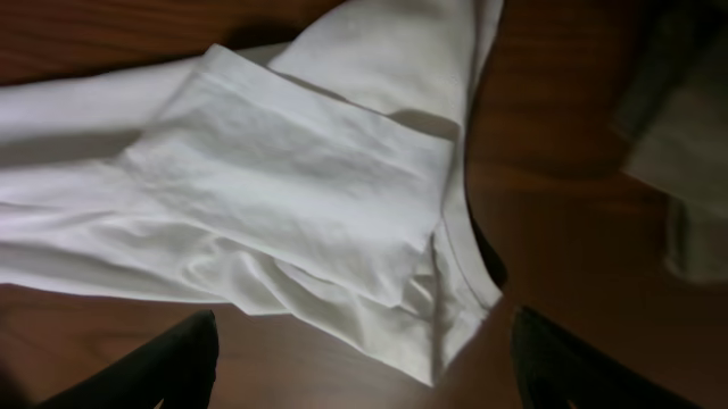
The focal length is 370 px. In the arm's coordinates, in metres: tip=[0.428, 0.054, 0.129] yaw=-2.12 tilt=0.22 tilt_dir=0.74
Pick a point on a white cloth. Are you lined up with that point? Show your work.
White cloth: pixel (279, 208)
Where the gripper would land: (409, 181)
Offset right in the image ~ -0.085 m
Offset up in the image ~ -0.025 m
Image right, in the arm's axes = (cos(yaw), sin(yaw)) = (cos(-2.12), sin(-2.12)) = (-0.522, -0.853)
Image up, in the arm's axes = (-sin(yaw), cos(yaw)) = (0.853, -0.522)
Move = offset right * image right + offset up * image up = -0.085 * (-0.522, -0.853) + (-0.025) * (0.853, -0.522) = (0.023, 0.086) m
New position = tip + move = (0.428, 0.054) + (0.023, 0.086) = (0.451, 0.140) m
Length of the move = sqrt(0.023**2 + 0.086**2) = 0.089 m
Lined up (within 0.02 m)? 0.089 >= 0.02, so no
